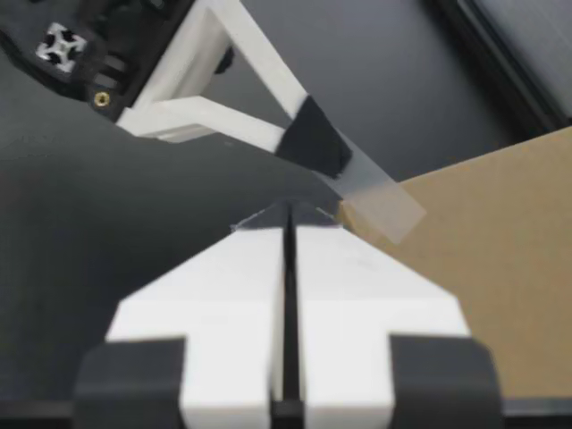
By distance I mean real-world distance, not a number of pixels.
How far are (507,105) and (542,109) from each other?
24 mm

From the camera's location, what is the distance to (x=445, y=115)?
14.87 inches

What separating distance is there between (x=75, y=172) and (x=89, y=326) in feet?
0.33

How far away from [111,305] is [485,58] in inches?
10.96

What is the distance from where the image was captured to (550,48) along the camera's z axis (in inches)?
13.62

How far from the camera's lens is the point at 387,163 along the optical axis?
1.182ft

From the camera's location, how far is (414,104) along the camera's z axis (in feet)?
1.25

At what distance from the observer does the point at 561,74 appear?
1.129 ft

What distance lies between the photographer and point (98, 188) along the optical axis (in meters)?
0.36

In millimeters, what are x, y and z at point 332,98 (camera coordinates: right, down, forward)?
(33, -83, 379)

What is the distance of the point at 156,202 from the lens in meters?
0.36

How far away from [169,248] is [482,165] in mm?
187

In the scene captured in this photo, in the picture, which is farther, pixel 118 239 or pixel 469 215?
pixel 118 239

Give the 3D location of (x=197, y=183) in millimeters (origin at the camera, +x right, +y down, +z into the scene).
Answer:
(-55, -25, 365)

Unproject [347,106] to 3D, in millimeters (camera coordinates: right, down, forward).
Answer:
(42, -77, 377)

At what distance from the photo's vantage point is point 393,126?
1.227 ft

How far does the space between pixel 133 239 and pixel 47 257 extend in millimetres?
50

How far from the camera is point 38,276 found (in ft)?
1.08

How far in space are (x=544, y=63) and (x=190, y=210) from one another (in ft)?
0.78

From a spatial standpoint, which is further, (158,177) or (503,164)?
(158,177)

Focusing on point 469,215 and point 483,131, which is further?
point 483,131
